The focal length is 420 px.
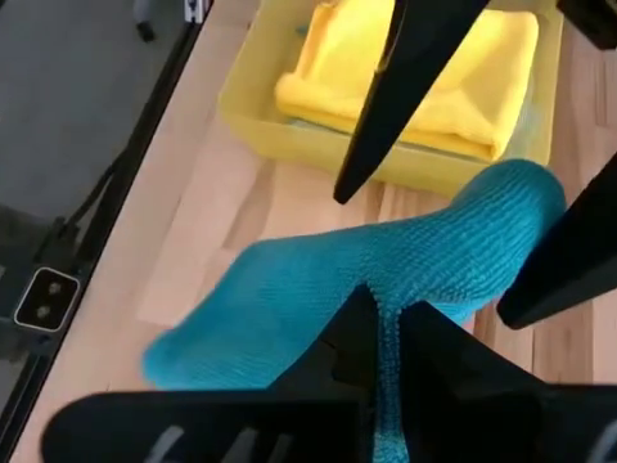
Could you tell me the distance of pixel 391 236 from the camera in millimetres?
109

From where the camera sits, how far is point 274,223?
36.1 cm

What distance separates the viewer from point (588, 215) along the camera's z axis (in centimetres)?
9.6

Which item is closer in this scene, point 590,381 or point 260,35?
point 590,381

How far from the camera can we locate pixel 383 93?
0.351ft

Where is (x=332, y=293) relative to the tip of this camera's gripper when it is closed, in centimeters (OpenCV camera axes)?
(-1.4, -0.1, 0.8)

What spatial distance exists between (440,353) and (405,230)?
0.046m

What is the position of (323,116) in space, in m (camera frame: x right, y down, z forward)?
(0.013, -0.092, 0.334)

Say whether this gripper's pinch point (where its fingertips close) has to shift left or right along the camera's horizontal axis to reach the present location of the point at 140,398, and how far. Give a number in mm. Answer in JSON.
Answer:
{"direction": "left", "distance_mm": 35}

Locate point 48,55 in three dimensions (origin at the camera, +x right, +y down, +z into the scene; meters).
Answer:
(-1.019, -0.691, 1.719)

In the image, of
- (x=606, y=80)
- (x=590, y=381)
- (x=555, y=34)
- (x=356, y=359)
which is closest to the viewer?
(x=356, y=359)

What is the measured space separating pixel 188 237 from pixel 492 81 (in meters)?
0.281

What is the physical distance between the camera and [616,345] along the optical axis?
288 mm

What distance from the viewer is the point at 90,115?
5.170 ft

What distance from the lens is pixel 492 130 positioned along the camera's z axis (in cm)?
28.6

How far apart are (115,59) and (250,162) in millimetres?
1574

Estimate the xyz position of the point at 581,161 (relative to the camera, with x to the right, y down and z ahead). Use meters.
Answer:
(0.241, -0.062, 0.345)

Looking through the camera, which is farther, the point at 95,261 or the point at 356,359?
the point at 95,261

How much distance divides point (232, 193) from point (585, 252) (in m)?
0.314

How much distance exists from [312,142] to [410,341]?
268 millimetres

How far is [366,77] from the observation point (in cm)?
35.8

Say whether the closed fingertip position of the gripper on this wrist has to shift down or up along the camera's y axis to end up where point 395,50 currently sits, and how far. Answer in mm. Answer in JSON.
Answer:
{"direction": "up", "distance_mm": 63}

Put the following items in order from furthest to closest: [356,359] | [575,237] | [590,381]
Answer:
[590,381] → [575,237] → [356,359]

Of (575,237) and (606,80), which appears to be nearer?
(575,237)

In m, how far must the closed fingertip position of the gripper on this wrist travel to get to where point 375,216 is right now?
0.249

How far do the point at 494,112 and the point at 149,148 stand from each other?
0.307 metres

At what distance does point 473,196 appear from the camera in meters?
0.109
